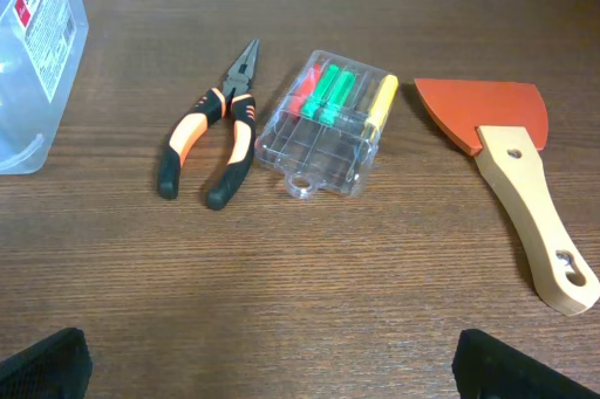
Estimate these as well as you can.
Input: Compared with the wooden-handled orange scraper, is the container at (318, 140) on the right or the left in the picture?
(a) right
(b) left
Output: b
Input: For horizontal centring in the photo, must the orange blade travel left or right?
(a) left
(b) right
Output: a
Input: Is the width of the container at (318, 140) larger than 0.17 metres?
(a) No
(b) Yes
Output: a
